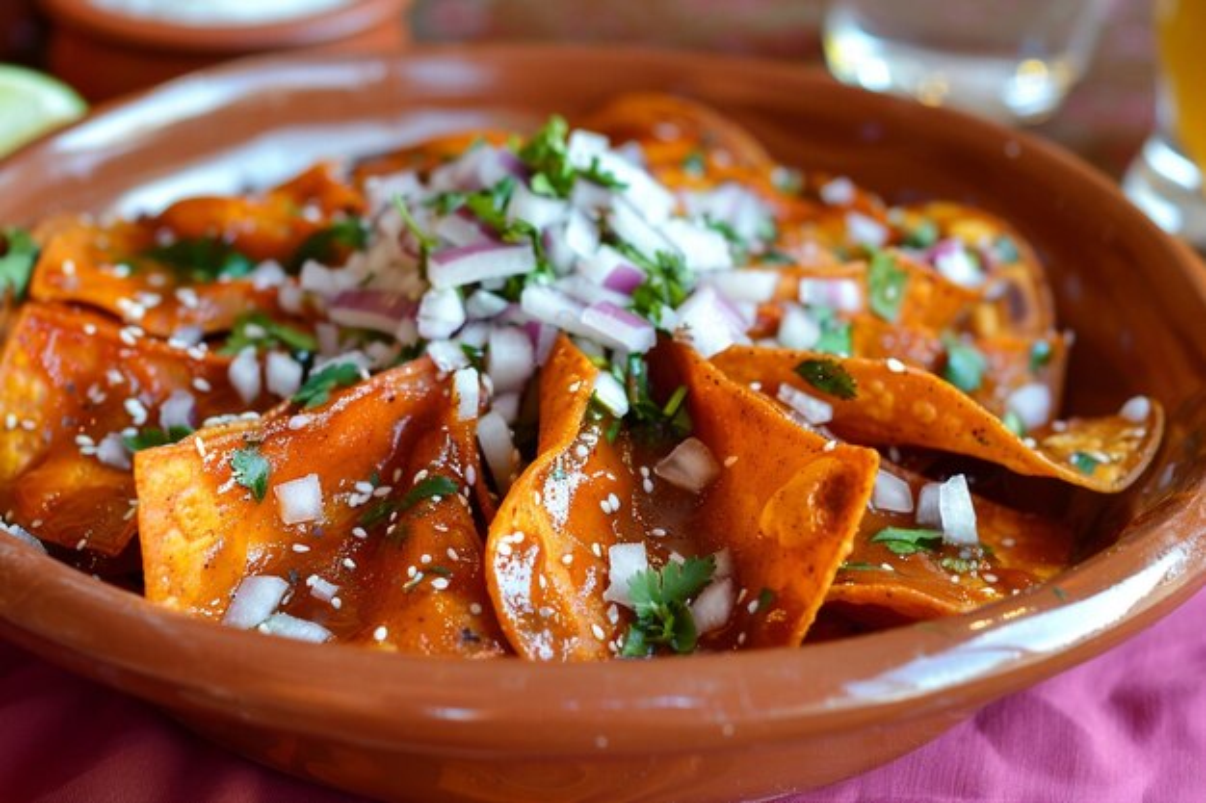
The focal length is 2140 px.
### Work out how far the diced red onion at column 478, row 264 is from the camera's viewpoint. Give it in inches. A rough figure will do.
The camera is 14 in from the diced red onion at column 478, row 264.

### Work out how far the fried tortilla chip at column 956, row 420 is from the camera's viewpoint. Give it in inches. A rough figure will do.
The camera is 14 in from the fried tortilla chip at column 956, row 420.

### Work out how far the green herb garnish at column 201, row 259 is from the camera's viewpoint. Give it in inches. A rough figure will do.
The camera is 16 in from the green herb garnish at column 201, row 259.

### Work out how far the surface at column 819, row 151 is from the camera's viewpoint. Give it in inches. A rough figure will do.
The camera is 19 in from the surface at column 819, row 151.

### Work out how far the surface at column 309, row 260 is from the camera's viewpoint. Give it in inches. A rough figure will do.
The camera is 16 in from the surface at column 309, row 260.

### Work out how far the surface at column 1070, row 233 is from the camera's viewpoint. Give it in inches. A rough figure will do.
The camera is 17 in from the surface at column 1070, row 233.

